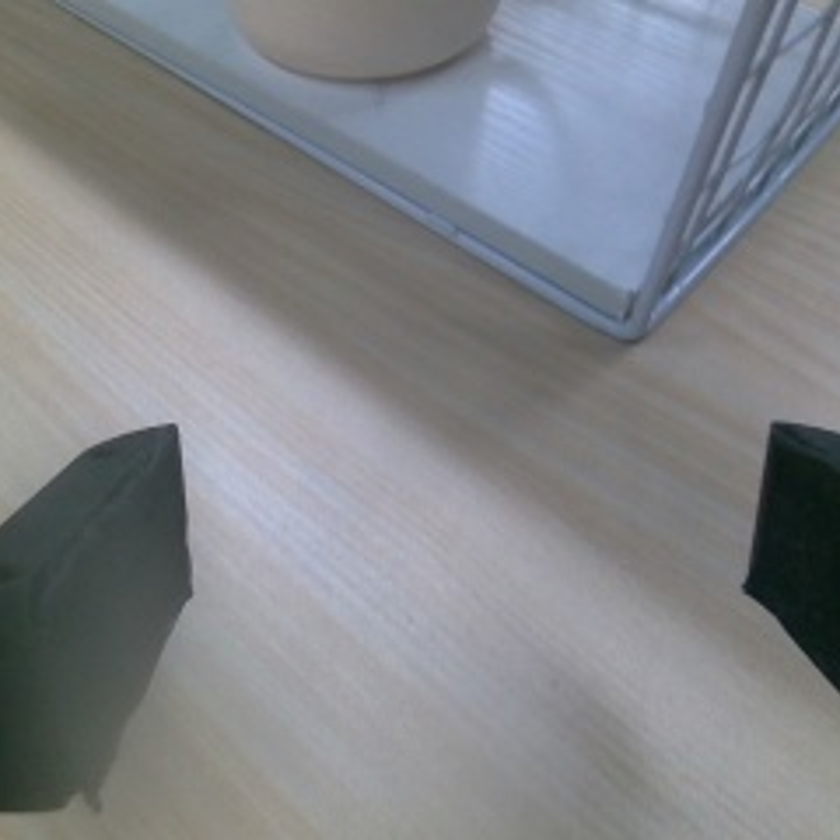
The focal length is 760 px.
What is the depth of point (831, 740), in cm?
13.5
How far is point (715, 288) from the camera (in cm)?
19.7
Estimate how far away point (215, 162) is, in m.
0.225
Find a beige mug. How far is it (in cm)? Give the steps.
Position in the image: (337, 40)
Endpoints: (250, 40), (477, 40)
Apparent size = 477 - 250 = 227 px
Real size ≈ 6.6 cm
Depth = focal length * real size / apparent size = 760 * 6.6 / 227 = 22.1 cm
